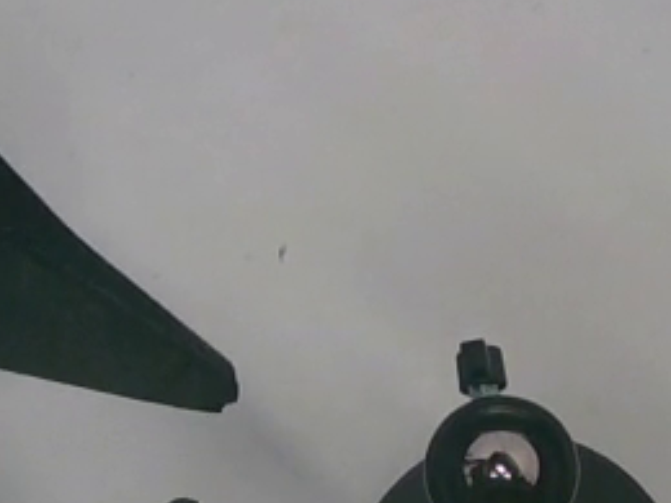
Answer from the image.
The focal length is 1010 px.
The surface at (476, 437) to the surface at (398, 230), how far in cm? Spell it out.

twenty-three centimetres

Determine the distance from the surface at (587, 254) to the surface at (272, 47). (Unit: cm) Spell it out.

seventeen centimetres

Checking: how far is the surface at (272, 47) from my camera right now in cm? Spell it out.

forty-five centimetres

Estimate the distance between the camera and the surface at (587, 254). (Unit: cm) Spell it out.

thirty-eight centimetres

Figure out whether the surface at (476, 437) or the surface at (620, 6) is nearer the camera.

the surface at (476, 437)

